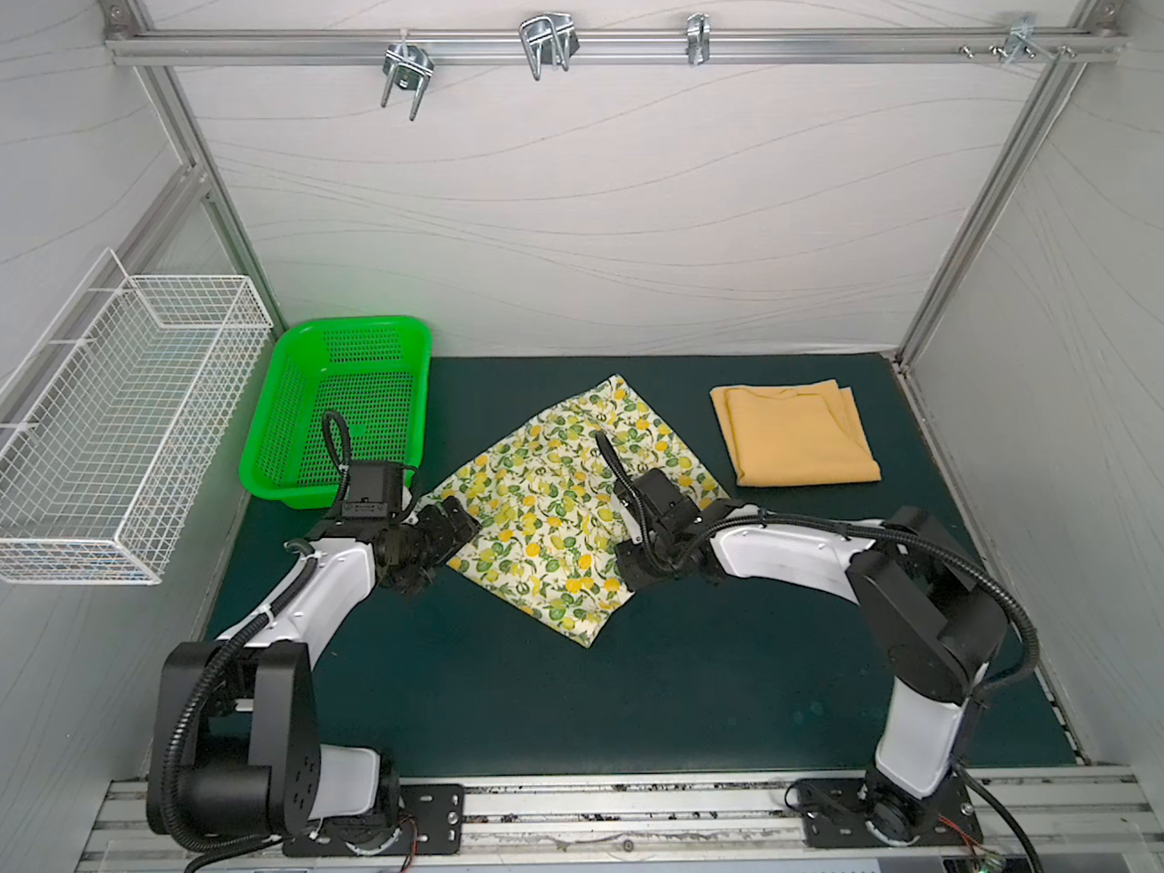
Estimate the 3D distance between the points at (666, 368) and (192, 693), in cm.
97.0
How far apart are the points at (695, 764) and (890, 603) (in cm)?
42.6
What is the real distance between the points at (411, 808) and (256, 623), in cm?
40.4
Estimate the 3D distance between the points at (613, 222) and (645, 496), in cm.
50.8
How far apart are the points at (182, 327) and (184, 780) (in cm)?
59.4
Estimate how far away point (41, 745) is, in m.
0.674
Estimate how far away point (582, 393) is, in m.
1.179
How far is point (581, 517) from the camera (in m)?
0.991
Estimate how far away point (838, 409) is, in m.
1.147
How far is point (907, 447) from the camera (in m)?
1.125
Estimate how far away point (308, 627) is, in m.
0.500
